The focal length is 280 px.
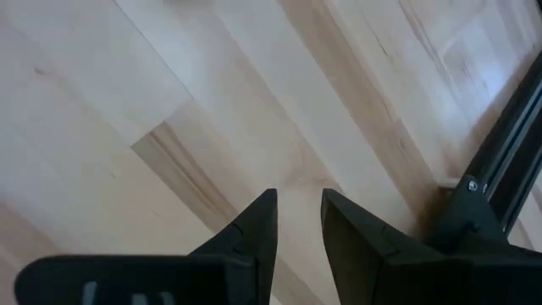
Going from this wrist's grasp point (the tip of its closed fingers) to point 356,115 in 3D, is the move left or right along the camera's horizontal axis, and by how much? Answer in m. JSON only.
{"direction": "right", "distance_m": 0.055}

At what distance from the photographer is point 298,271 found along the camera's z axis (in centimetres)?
18.9

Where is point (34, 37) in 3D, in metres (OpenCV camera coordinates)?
(-0.117, -0.057, 0.132)

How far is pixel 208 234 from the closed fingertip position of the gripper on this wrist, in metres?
0.08

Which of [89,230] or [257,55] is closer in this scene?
[89,230]

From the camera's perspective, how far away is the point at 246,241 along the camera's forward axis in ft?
0.21

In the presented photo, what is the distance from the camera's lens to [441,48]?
27.4 cm

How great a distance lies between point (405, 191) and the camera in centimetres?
24.0

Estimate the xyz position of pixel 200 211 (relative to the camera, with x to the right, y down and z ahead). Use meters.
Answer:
(-0.044, 0.033, 0.162)

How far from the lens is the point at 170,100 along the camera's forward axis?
0.518 feet

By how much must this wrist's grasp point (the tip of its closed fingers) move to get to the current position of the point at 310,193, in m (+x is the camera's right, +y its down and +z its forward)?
(0.014, 0.008, 0.087)

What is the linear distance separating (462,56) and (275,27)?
223 millimetres

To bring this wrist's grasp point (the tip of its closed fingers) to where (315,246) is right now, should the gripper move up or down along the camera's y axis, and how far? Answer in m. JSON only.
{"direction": "down", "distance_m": 0.047}

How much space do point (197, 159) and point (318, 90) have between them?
102 mm

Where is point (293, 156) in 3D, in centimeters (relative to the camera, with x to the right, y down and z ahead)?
(1.3, 0.0, 19.2)

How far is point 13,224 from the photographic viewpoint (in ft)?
0.41

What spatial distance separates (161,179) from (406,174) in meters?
0.20

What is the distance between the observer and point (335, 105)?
211 mm

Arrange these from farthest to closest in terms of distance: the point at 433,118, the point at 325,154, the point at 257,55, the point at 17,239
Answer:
the point at 433,118
the point at 325,154
the point at 257,55
the point at 17,239

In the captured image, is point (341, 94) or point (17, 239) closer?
point (17, 239)

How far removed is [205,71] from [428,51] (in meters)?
0.22

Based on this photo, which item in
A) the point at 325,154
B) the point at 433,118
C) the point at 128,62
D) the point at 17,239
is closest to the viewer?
the point at 17,239

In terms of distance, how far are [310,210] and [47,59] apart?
0.17 metres

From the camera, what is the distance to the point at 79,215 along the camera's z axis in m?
0.14

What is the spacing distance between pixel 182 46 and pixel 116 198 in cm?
9.4

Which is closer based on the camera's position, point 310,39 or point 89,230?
point 89,230

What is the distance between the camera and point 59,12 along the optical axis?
13.7cm
